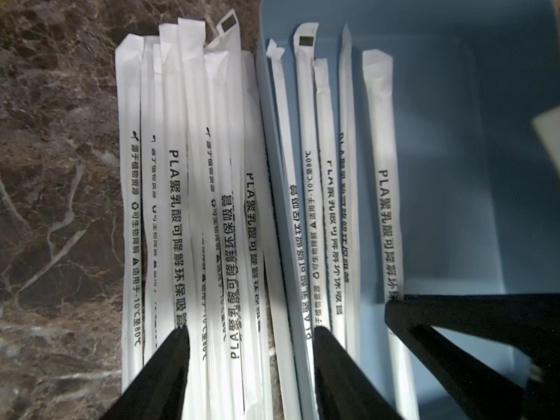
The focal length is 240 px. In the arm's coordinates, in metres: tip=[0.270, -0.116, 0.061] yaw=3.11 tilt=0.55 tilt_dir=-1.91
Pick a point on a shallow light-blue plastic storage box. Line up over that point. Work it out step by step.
Shallow light-blue plastic storage box: at (493, 226)
Where the gripper would land: (232, 300)
Gap right in the image ≈ 0.189 m
Gap up in the image ≈ 0.039 m
Image right, in the arm's axes = (cos(yaw), sin(yaw)) = (cos(3.11), sin(3.11)) = (-1.000, 0.032)
Image up, in the arm's axes = (-sin(yaw), cos(yaw)) = (-0.032, -1.000)
Move = gap right × image right + gap up × image up = 0.189 × (-1.000, 0.032) + 0.039 × (-0.032, -1.000) = (-0.190, -0.033) m
Goal = tip + move = (0.270, -0.116) + (-0.190, -0.033) = (0.080, -0.149) m
Length of the move = √((-0.190)² + (-0.033)²) = 0.193 m
Lined up to begin with (within 0.02 m)? 0.193 ≥ 0.02, so no
